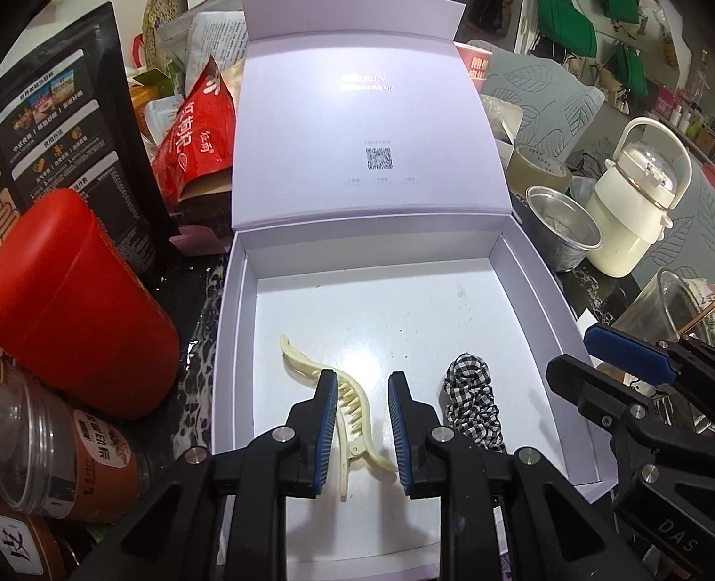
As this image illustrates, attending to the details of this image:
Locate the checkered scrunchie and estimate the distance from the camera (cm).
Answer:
(471,404), 15.2 cm

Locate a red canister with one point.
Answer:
(74, 306)

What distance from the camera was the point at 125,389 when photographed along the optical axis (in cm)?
13.3

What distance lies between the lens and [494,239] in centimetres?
23.4

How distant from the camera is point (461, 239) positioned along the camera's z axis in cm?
22.9

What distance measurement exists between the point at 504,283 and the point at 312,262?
166 millimetres

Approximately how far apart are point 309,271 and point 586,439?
0.808 feet

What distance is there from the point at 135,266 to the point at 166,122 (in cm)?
23.7

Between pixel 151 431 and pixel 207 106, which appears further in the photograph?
pixel 207 106

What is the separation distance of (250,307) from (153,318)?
0.074m

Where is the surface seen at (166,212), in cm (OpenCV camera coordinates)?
(-17.2, -7.2, 21.3)

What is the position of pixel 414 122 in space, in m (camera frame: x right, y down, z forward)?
(0.046, -0.138, 0.206)

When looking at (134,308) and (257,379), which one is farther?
(257,379)

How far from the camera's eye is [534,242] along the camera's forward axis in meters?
0.242

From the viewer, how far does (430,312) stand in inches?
8.57

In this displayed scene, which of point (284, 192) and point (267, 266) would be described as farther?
point (267, 266)

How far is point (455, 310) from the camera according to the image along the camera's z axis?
0.219 meters

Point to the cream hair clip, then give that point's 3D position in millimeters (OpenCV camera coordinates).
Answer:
(347,409), at (-6, 72, 164)

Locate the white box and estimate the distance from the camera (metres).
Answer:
[248, 325], 0.194 metres

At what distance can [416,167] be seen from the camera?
20.3 centimetres

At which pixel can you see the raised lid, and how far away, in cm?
(365, 136), 20.1 cm

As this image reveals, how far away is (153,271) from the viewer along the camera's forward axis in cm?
22.1
